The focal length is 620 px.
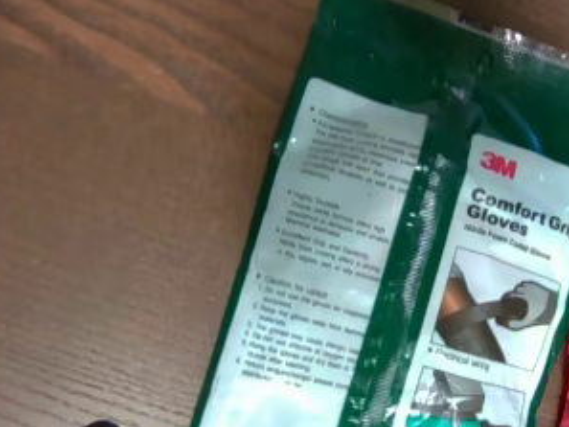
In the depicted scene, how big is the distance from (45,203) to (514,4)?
0.209 m

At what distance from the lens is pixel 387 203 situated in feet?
0.783

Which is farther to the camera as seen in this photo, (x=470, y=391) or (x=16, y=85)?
(x=16, y=85)

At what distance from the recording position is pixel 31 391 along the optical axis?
0.242 meters

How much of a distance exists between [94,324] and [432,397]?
0.130 m

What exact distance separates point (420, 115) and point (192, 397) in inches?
5.53

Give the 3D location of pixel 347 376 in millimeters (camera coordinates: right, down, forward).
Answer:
(24, 62, 233)

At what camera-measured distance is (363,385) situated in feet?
0.762

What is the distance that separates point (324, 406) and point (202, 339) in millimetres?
54

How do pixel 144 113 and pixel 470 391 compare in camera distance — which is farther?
pixel 144 113

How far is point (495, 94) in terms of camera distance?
9.64 inches

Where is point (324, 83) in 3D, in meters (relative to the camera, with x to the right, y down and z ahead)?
(0.017, -0.050, 0.244)

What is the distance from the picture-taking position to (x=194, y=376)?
24.4cm

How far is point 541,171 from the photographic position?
0.243 meters

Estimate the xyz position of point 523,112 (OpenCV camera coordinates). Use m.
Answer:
(0.098, -0.042, 0.245)

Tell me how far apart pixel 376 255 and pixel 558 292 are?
0.255 ft

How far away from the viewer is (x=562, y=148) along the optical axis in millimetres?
245

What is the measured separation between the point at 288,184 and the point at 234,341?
62mm

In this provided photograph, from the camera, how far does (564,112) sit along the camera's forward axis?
9.71 inches

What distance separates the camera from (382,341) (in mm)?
233
